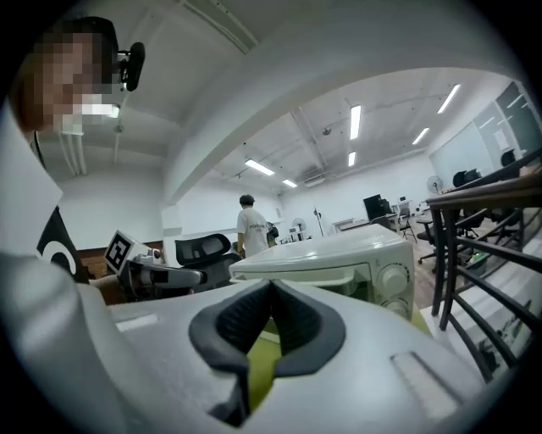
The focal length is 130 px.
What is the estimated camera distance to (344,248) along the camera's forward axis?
0.224m

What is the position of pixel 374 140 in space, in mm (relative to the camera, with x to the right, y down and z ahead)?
(3613, -2670, 3354)

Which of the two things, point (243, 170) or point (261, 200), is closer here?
point (243, 170)

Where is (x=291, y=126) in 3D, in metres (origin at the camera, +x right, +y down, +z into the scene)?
(0.487, -2.167, 2.696)

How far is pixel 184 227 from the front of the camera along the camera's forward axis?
2630 mm

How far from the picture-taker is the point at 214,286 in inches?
25.49

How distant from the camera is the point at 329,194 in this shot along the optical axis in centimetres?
532.3

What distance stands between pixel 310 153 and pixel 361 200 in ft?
9.563

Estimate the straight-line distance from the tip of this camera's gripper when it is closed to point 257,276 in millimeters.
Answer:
222

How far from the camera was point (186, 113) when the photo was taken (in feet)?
5.399

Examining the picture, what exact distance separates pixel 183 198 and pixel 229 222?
56.64 inches

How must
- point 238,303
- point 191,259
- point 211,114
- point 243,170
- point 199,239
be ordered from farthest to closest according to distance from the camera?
point 243,170 > point 211,114 > point 199,239 > point 191,259 > point 238,303

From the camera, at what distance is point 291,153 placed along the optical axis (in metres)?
3.732

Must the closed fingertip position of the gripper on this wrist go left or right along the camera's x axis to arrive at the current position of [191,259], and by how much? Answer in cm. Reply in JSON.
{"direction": "left", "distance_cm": 42.5}

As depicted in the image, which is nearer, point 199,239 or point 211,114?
point 199,239

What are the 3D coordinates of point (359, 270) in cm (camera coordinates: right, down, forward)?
(14.7, 9.1, 18.0)

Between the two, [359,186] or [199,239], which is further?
[359,186]

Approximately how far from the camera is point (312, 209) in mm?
5689

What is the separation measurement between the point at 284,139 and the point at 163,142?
2.831 m

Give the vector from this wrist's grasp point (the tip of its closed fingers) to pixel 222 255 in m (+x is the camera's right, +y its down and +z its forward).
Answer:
(-0.323, 0.210, 0.699)

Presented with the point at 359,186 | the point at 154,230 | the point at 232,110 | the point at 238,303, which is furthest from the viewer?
the point at 359,186

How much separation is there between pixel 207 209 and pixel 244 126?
8.808ft

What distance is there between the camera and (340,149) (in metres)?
4.025

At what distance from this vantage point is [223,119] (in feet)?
3.928

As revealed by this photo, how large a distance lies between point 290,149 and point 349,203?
11.093 ft

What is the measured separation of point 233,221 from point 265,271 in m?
3.718

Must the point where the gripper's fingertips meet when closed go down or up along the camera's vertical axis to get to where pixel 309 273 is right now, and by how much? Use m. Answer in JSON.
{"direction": "down", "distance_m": 0.056}
